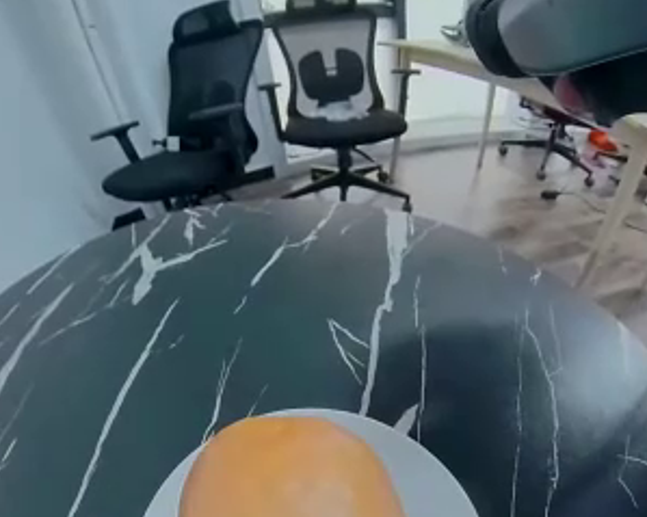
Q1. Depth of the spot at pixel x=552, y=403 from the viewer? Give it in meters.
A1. About 0.150 meters.

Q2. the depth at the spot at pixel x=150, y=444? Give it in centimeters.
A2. About 14.2 centimeters.

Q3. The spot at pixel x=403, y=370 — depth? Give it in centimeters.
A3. About 17.3 centimeters.

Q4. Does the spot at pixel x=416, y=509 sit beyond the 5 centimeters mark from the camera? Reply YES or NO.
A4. YES.

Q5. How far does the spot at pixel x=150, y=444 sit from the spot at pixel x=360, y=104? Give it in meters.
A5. About 1.961 meters.

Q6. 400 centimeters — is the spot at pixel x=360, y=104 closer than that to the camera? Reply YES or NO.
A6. YES.

